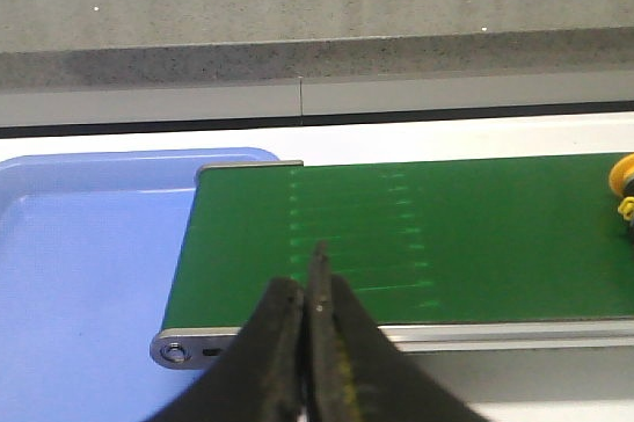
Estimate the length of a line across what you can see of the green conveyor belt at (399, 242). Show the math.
Physical span ≈ 26.9 cm
Endpoints: (183, 250), (624, 235)
Span in pixels = √((624 − 183)² + (250 − 235)²) = 441 px
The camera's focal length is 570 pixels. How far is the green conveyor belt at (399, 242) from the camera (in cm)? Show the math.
Distance = focal length × physical span / span in pixels = 570 × 26.9 / 441 = 34.8 cm
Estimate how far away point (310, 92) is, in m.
0.581
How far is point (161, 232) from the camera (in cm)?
46.7
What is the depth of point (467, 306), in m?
0.308
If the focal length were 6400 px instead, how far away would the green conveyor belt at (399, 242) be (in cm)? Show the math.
Distance = focal length × physical span / span in pixels = 6400 × 26.9 / 441 = 390.4 cm
